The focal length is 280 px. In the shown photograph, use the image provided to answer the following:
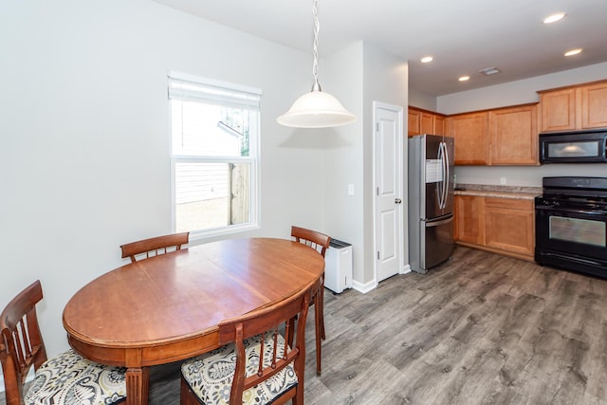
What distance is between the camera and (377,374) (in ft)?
6.33

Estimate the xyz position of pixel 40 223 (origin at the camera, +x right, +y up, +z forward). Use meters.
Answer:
(-1.82, -0.14, 1.91)

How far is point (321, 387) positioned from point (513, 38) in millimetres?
3879

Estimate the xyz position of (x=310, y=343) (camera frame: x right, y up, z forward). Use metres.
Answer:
(0.06, -1.16, 2.27)

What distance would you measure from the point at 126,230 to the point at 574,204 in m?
5.12

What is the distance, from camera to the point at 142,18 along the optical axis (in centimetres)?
223

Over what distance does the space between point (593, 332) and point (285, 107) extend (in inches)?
139

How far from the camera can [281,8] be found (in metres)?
2.37

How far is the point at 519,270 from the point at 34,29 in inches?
218

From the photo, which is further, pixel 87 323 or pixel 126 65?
pixel 126 65

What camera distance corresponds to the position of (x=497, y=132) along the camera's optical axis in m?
4.50

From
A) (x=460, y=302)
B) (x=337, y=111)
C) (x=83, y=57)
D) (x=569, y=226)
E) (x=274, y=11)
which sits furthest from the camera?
(x=569, y=226)

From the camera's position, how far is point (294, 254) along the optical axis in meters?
2.02

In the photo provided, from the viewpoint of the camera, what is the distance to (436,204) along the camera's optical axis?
12.3 ft

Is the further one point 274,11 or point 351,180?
point 351,180

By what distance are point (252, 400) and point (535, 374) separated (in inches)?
78.2

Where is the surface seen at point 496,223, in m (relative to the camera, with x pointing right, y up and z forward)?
(3.06, -0.33, 4.38)

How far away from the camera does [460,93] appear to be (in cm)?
522

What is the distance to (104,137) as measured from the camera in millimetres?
2113

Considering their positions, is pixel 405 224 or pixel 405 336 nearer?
pixel 405 336

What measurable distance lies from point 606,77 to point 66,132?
20.3ft

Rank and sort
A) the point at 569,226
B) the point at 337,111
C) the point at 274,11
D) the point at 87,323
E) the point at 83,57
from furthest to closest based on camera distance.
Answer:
the point at 569,226 > the point at 274,11 > the point at 83,57 > the point at 337,111 > the point at 87,323

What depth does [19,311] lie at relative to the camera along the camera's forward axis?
1183 millimetres
